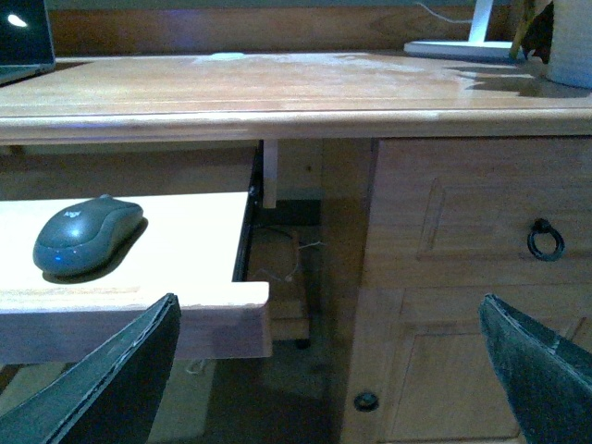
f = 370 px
Q: Tell me the distance from the viewpoint to the spot at (113, 343). Measure in m. Round it.
A: 0.08m
Q: For this image, determine the depth of the spot at (165, 333). Measure in m. Round it.
A: 0.09m
Q: In this picture, how far from the camera is the spot at (316, 102) in m? Round it.
A: 0.38m
Q: At what distance from the camera does the spot at (547, 79) appear in m? Round it.
A: 0.47m
Q: If you stretched a string from the spot at (113, 343) straight to the spot at (316, 102), how long would it be in m? Round it.
A: 0.34m
Q: Next: the spot at (482, 86) or the spot at (228, 185), which is closer to the camera?
A: the spot at (228, 185)
Q: distance from camera to the spot at (132, 290) in m? Round it.
A: 0.20m
